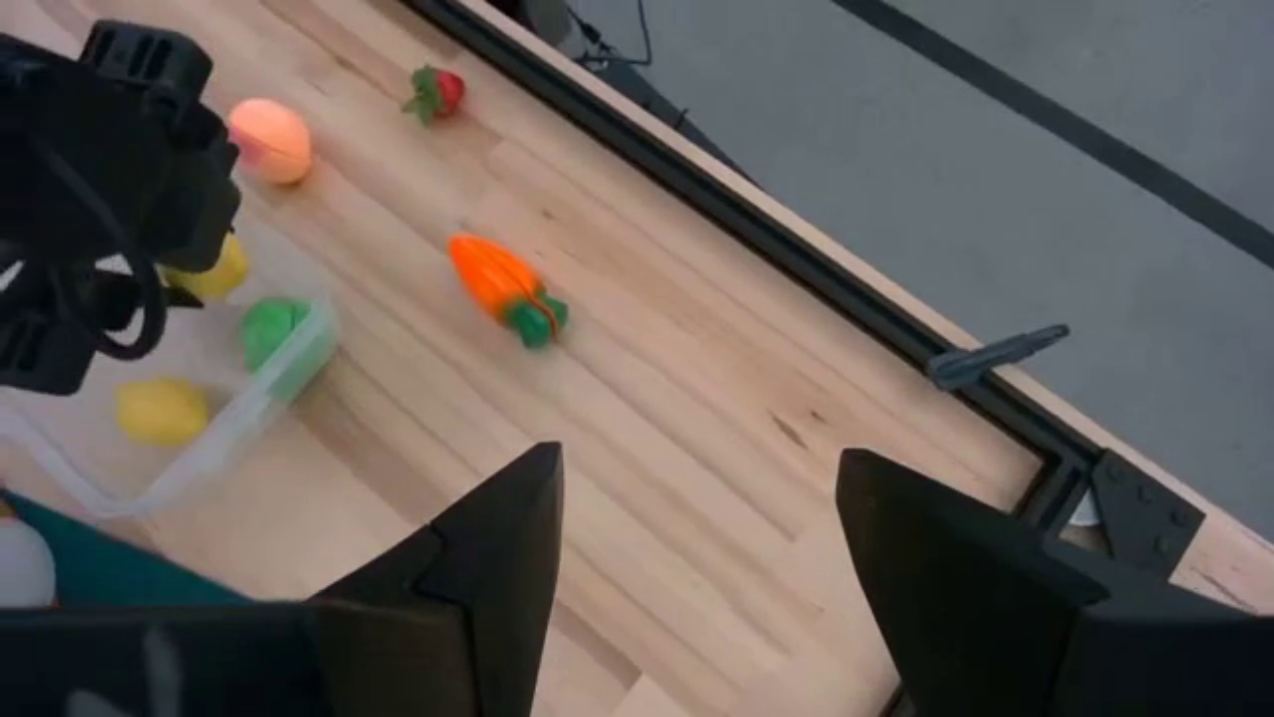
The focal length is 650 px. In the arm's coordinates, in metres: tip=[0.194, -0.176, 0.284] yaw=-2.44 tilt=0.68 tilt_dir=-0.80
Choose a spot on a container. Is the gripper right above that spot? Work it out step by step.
Container: pixel (126, 477)
Spot straight below the gripper: (676, 550)
Error right in the image: about -0.348 m
Error up in the image: about 0.042 m
Image right, in the arm's axes = (cos(yaw), sin(yaw)) = (cos(-2.44), sin(-2.44)) = (-0.764, -0.645)
Image up, in the arm's axes = (-sin(yaw), cos(yaw)) = (0.645, -0.764)
Move = error right * image right + error up * image up = -0.348 * (-0.764, -0.645) + 0.042 * (0.645, -0.764) = (0.293, 0.192) m
Target = tip + move = (0.194, -0.176) + (0.293, 0.192) = (0.487, 0.016) m
Length of the move = sqrt(0.293^2 + 0.192^2) = 0.350 m
Lined up (within 0.02 m)? 0.350 >= 0.02, so no
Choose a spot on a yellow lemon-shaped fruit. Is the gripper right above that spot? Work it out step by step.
Yellow lemon-shaped fruit: pixel (162, 407)
Spot straight below the gripper: (676, 550)
Error right in the image: about -0.306 m
Error up in the image: about 0.078 m
Image right, in the arm's axes = (cos(yaw), sin(yaw)) = (cos(-2.44), sin(-2.44)) = (-0.764, -0.645)
Image up, in the arm's axes = (-sin(yaw), cos(yaw)) = (0.645, -0.764)
Move = error right * image right + error up * image up = -0.306 * (-0.764, -0.645) + 0.078 * (0.645, -0.764) = (0.284, 0.138) m
Target = tip + move = (0.194, -0.176) + (0.284, 0.138) = (0.478, -0.038) m
Length of the move = sqrt(0.284^2 + 0.138^2) = 0.316 m
Lined up (within 0.02 m)? 0.316 >= 0.02, so no
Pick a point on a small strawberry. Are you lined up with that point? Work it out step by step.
Small strawberry: pixel (434, 82)
Spot straight below the gripper: (676, 550)
Error right in the image: about -0.162 m
Error up in the image: about 0.307 m
Image right, in the arm's axes = (cos(yaw), sin(yaw)) = (cos(-2.44), sin(-2.44)) = (-0.764, -0.645)
Image up, in the arm's axes = (-sin(yaw), cos(yaw)) = (0.645, -0.764)
Move = error right * image right + error up * image up = -0.162 * (-0.764, -0.645) + 0.307 * (0.645, -0.764) = (0.322, -0.130) m
Target = tip + move = (0.194, -0.176) + (0.322, -0.130) = (0.516, -0.306) m
Length of the move = sqrt(0.322^2 + (-0.130)^2) = 0.347 m
Lined up (within 0.02 m)? 0.347 >= 0.02, so no
